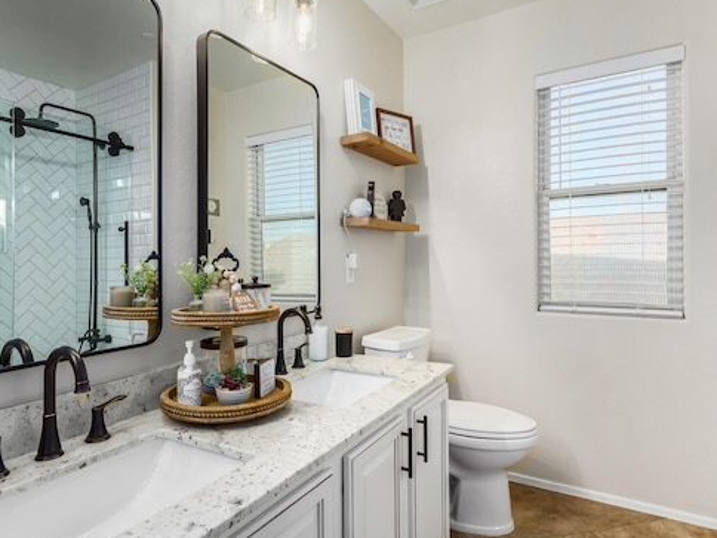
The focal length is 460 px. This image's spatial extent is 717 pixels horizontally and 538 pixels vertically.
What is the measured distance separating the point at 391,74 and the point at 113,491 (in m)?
2.67

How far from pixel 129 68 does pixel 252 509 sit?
1.18m

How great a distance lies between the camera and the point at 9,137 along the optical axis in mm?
988

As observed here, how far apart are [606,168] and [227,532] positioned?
255 cm

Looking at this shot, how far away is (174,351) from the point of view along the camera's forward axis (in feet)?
4.61

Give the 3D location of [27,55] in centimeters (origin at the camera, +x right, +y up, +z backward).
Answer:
(-78, 50, -103)

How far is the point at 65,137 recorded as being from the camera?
1.10 m

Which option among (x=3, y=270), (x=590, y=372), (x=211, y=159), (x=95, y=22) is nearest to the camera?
(x=3, y=270)

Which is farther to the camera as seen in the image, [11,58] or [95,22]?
[95,22]

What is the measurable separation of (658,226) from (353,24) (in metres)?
1.90

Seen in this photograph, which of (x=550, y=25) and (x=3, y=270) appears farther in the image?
(x=550, y=25)

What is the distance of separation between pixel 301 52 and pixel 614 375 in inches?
88.9

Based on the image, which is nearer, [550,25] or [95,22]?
[95,22]

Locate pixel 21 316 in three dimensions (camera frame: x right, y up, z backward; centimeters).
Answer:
(-78, -11, -101)

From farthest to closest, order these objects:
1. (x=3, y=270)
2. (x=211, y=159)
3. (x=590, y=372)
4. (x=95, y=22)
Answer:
1. (x=590, y=372)
2. (x=211, y=159)
3. (x=95, y=22)
4. (x=3, y=270)

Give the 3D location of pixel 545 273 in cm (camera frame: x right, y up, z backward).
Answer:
(106, -3, -270)

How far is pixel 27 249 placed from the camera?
1.02m

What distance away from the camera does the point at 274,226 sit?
72.9 inches

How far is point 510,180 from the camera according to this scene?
2.73 m

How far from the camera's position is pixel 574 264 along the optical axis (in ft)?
8.62

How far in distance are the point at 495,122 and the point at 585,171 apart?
0.57 metres

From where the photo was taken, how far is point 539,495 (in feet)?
8.49

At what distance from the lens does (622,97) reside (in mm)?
2512
